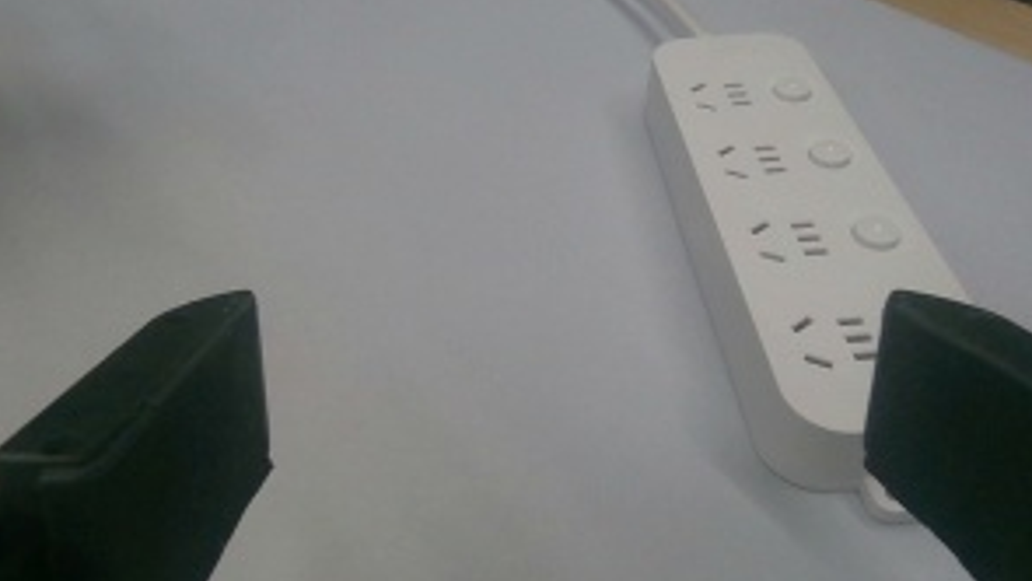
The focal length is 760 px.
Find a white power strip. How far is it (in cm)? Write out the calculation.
Location: (802, 232)
Edges: (709, 305), (924, 231)
Apparent size = √((924 − 709)² + (305 − 231)²) = 227 px
True size ≈ 7.2 cm
Distance = focal length × true size ÷ apparent size = 760 × 7.2 ÷ 227 = 24.1 cm
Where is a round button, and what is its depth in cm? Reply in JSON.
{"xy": [876, 232], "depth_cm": 24.4}
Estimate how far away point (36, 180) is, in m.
0.333
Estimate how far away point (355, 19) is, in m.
0.421
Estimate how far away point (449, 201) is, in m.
0.314
